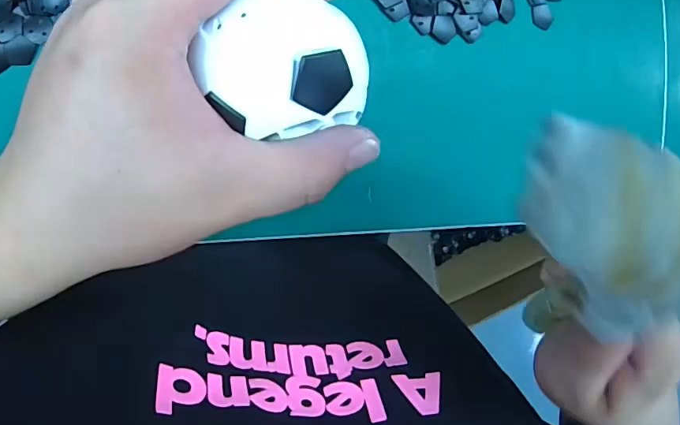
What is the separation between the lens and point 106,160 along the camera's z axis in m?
0.118

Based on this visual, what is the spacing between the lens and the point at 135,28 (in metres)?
0.111

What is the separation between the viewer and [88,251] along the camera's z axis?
5.13 inches

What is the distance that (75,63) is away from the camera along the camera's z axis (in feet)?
0.365

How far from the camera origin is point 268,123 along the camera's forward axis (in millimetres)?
137

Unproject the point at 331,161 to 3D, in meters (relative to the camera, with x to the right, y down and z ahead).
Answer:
(-0.002, -0.015, 0.147)

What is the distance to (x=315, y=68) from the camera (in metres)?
0.129

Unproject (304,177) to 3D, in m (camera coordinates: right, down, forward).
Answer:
(-0.010, -0.010, 0.143)

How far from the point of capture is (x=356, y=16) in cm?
28.2

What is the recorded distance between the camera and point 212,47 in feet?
0.426

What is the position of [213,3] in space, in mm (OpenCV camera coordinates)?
(-33, -60, 126)

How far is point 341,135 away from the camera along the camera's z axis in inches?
5.85
